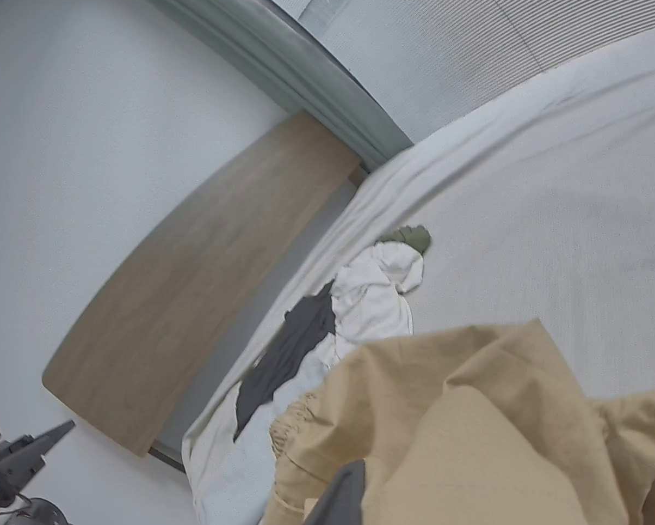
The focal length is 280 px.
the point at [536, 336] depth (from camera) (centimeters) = 11.2
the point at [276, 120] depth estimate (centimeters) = 136.3
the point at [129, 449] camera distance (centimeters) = 62.7
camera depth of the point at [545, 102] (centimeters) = 49.4
